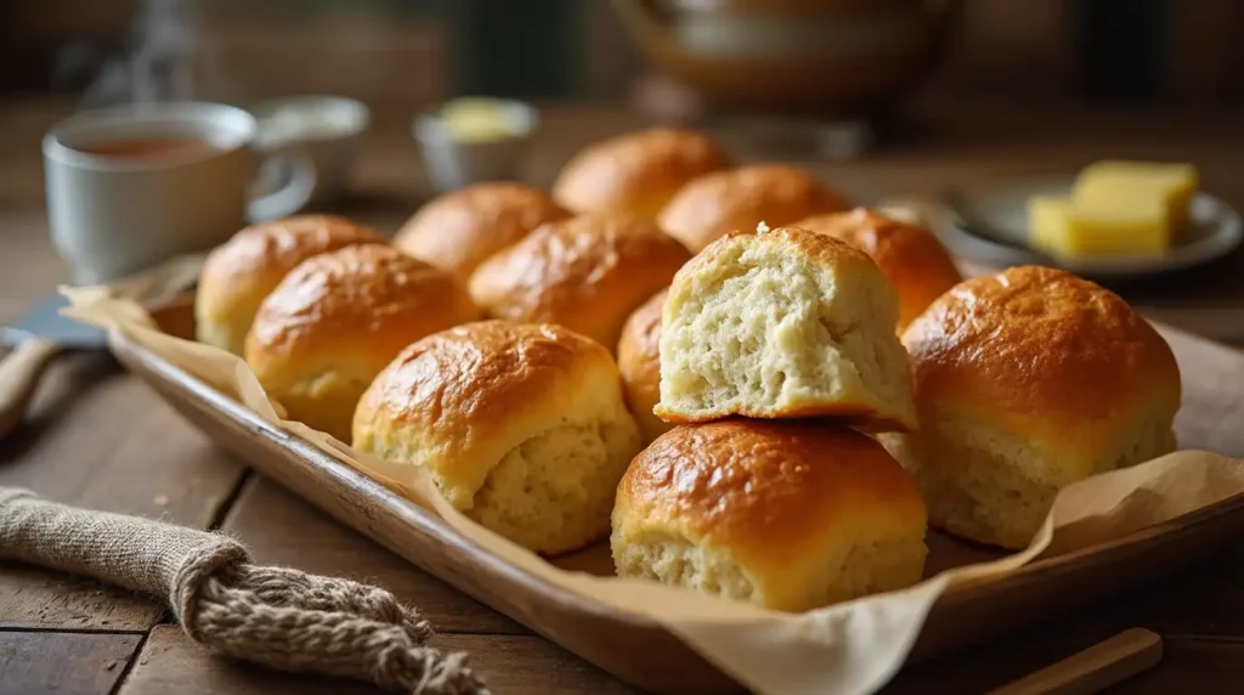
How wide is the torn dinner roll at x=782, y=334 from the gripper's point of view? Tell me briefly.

The true width of the torn dinner roll at x=782, y=334 is 0.064 m.

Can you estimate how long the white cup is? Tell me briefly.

The overall length of the white cup works out to 0.098 m.

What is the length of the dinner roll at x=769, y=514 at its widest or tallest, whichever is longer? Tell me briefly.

The estimate for the length of the dinner roll at x=769, y=514 is 0.078 m.

